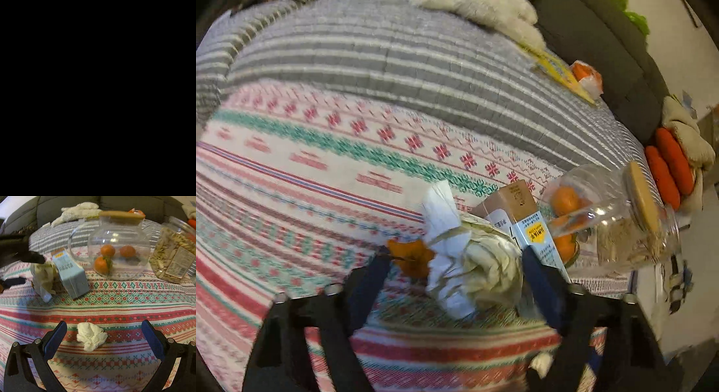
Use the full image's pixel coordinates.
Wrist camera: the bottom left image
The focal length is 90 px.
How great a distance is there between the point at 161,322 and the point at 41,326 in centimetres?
21.2

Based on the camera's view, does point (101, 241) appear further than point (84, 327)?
Yes

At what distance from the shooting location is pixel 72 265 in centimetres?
13.4

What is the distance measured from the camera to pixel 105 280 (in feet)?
0.607

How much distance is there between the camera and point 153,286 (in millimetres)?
169

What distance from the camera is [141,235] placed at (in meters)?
0.126

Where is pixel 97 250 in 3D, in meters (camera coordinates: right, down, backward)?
(-0.002, -0.083, -0.166)

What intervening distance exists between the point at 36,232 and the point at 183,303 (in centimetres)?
81.4

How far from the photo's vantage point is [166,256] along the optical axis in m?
0.148

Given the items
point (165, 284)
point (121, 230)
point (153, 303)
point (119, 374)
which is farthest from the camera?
point (165, 284)

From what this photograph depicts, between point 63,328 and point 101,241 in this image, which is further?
point 101,241

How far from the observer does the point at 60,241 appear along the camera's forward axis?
0.264 meters

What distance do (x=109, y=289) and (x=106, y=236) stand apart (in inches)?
3.79

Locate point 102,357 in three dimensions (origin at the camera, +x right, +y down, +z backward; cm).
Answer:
(0.6, 8.7, -10.6)

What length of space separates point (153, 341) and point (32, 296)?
0.242 metres

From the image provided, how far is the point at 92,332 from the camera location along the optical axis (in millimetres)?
108

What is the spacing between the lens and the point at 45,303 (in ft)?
0.545
